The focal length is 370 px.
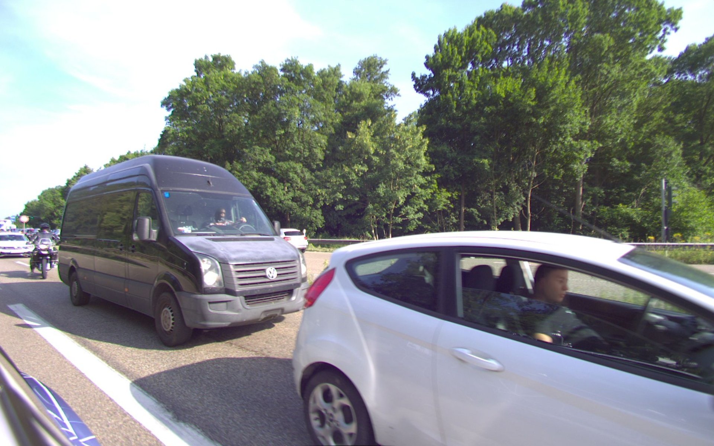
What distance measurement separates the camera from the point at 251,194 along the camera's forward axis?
657 cm

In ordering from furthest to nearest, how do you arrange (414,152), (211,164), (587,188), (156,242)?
1. (587,188)
2. (414,152)
3. (211,164)
4. (156,242)

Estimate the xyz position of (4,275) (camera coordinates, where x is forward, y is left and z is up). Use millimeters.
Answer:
(12986, 12154, -1839)

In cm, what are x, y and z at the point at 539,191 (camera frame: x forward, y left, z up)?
(4192, -2126, 336)

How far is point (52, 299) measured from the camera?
841 cm

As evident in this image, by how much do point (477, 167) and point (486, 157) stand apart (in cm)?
228

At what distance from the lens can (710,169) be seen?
36.3 m

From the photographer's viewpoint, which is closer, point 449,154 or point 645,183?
point 449,154

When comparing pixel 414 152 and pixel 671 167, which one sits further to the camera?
pixel 671 167

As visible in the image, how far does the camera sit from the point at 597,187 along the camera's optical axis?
39364 millimetres

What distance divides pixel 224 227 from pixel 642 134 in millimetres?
42773

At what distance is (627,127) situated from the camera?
120 feet

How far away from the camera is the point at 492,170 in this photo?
108 ft

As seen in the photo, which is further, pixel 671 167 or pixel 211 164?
pixel 671 167

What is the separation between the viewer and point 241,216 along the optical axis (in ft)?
20.1

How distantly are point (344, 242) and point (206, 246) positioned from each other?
2559 millimetres

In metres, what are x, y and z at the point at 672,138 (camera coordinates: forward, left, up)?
(38.06, -32.94, 8.29)

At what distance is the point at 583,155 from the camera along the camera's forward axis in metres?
30.1

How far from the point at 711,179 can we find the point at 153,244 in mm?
49448

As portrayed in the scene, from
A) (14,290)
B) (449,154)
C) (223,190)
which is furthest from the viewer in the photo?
(449,154)

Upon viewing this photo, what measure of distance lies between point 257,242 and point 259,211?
126 centimetres

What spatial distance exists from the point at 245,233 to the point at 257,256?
830mm

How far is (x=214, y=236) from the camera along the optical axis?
4989 mm
